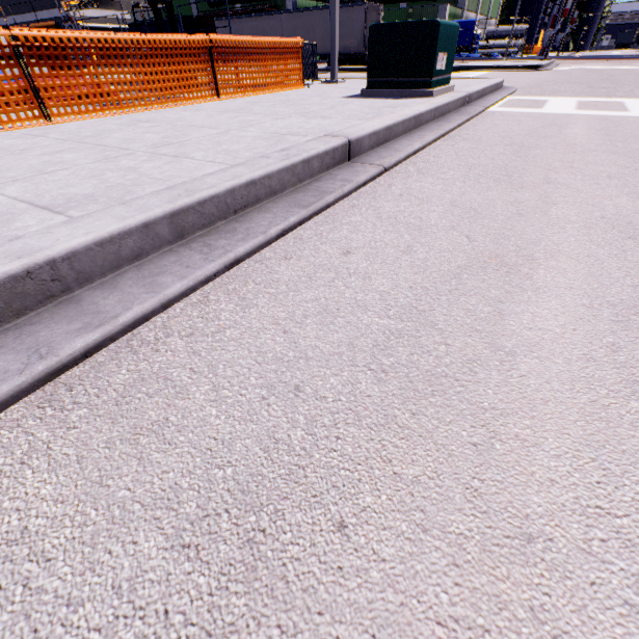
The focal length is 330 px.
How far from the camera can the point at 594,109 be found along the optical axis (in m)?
6.32

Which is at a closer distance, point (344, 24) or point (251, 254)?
point (251, 254)

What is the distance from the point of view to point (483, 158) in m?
3.68

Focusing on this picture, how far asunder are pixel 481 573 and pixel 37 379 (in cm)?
151

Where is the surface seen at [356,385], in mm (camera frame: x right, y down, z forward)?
(135, 240, 1189)

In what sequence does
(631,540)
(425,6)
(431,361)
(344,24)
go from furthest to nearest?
(425,6), (344,24), (431,361), (631,540)

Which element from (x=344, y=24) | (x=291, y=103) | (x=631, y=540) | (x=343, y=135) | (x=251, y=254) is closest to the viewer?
(x=631, y=540)

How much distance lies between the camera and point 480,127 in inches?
204

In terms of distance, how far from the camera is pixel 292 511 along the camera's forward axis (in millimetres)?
864

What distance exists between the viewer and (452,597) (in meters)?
0.71

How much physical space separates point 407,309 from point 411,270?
363 mm

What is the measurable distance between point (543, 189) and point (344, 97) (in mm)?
5437

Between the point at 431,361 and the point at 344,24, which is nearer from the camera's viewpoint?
the point at 431,361

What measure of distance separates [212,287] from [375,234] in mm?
1108

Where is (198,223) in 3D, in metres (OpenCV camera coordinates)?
(-0.75, -0.60, 2.09)

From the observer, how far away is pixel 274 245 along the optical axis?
2110 millimetres

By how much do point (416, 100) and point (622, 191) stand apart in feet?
14.6

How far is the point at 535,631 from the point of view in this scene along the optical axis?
667 millimetres

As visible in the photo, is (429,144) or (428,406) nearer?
(428,406)

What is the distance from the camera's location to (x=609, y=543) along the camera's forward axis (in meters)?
0.78

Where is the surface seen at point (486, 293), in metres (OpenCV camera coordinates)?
(0.82, -0.13, 1.62)

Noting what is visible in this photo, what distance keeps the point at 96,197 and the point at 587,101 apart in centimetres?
985

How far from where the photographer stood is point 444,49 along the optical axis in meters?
6.20
